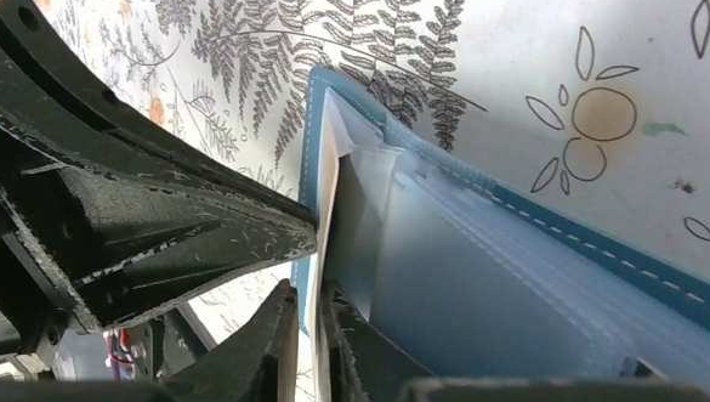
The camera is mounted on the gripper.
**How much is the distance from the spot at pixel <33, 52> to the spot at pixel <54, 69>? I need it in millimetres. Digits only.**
7

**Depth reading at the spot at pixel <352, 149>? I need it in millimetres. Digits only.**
143

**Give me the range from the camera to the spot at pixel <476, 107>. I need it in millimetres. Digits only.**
135

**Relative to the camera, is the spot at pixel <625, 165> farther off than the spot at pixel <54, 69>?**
no

